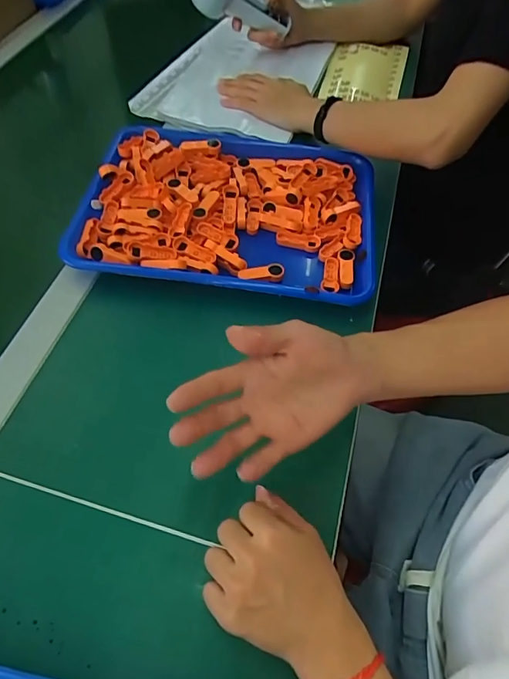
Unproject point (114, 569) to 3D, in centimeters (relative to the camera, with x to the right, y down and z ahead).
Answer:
(-10.3, 17.0, 32.6)

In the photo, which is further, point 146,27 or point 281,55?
point 146,27

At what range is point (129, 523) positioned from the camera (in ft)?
1.13

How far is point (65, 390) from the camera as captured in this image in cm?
40.3

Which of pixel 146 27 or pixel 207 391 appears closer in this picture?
pixel 207 391

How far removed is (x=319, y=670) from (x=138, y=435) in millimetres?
221

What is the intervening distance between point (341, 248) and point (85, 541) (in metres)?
0.39

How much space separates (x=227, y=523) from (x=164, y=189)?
0.36 meters

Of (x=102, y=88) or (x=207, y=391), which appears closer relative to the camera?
(x=207, y=391)

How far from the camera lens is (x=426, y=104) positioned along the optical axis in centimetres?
48.1

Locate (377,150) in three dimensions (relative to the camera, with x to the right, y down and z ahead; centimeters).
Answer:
(14.1, -21.7, 50.6)

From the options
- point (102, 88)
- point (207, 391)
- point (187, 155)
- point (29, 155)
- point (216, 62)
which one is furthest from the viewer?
point (102, 88)

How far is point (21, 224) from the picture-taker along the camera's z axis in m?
1.05

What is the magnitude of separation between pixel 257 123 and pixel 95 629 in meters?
0.59

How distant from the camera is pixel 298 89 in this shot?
60.2 cm

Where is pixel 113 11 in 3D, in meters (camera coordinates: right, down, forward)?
(-0.338, -0.788, 1.060)

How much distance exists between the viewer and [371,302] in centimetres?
45.6

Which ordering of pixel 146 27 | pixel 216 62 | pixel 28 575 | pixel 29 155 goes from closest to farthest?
pixel 28 575 < pixel 216 62 < pixel 29 155 < pixel 146 27

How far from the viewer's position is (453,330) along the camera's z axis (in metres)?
0.34

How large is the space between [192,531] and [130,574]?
5.2 centimetres

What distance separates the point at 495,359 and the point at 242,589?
24.3 cm

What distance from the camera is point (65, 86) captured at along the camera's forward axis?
857 millimetres

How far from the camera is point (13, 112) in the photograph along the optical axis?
2.716ft
